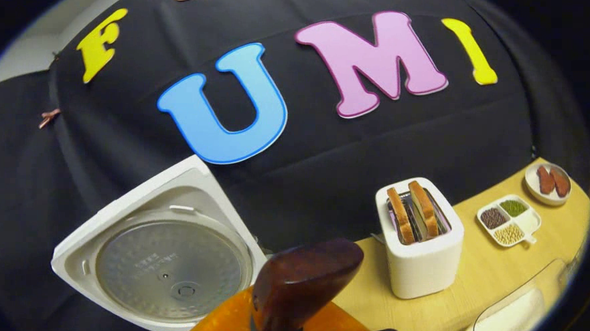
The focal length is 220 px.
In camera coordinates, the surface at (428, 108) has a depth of 48.6 cm.
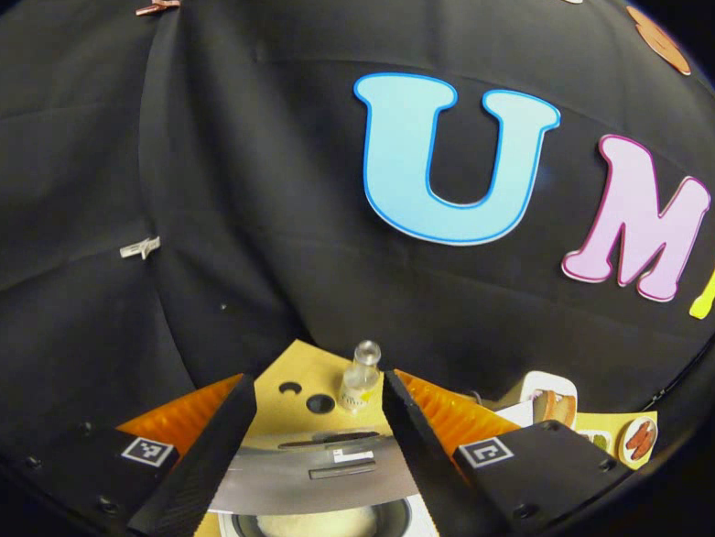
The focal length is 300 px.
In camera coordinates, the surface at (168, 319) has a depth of 67.8 cm.
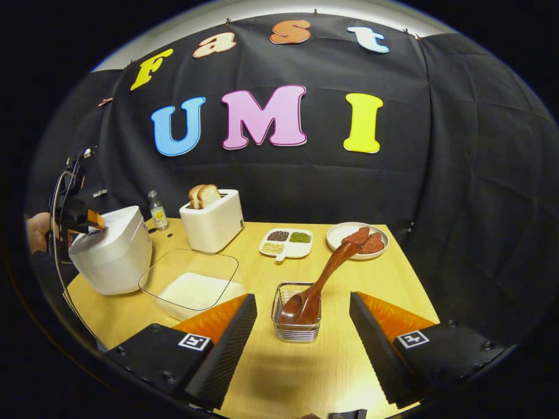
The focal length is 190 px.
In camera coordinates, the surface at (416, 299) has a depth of 27.7 cm.
